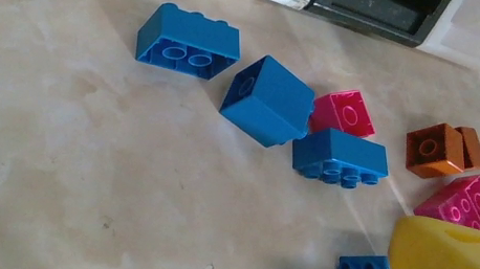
Input: In image pixel coordinates, with x growing rightward, does the loose orange brick at [435, 150] have a smaller x value than the pink brick at [341, 114]?
Output: No
Input: To drag the loose orange brick at [435, 150] away from the pink brick at [341, 114], should I pull it leftward in the picture?
Output: No
